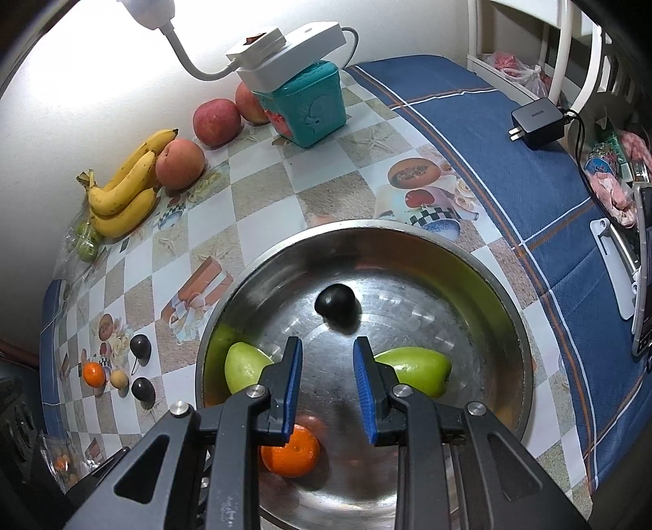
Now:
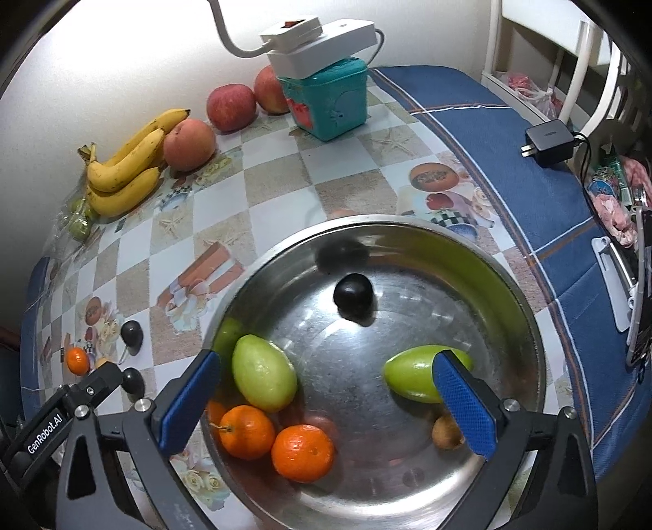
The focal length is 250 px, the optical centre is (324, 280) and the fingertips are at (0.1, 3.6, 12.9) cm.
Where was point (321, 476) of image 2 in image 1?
[306, 472]
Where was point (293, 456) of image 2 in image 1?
[278, 453]
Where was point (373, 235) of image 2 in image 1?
[348, 241]
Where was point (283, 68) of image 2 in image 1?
[252, 84]
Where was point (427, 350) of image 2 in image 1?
[401, 352]
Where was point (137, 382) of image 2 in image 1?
[147, 390]
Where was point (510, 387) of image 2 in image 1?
[495, 387]
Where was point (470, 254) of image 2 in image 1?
[446, 252]
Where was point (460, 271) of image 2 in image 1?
[438, 270]
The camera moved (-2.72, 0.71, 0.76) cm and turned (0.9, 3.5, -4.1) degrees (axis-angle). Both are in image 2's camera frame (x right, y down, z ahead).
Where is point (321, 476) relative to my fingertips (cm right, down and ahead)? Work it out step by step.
Match in image 1: (306, 472)
Lens distortion: too large to triangulate
Depth by eye: about 11.8 cm
Right of the camera: about -0.2 cm
Down from the camera: about 12.0 cm
Offset = (right, down, depth) - fingertips = (-0.2, 12.0, 11.8) - (0.1, 3.6, 12.9) = (-0.3, 8.4, -1.1) cm
Between the fingers? no
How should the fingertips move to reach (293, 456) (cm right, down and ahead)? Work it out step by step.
Match in image 1: (278, 453)
Lens distortion: too large to triangulate
Depth by eye: about 11.8 cm
Right of the camera: about -1.8 cm
Down from the camera: about 10.2 cm
Offset = (right, down, depth) - fingertips = (-1.8, 10.2, 11.8) - (0.1, 3.6, 12.9) = (-1.9, 6.6, -1.1) cm
Between the fingers? no
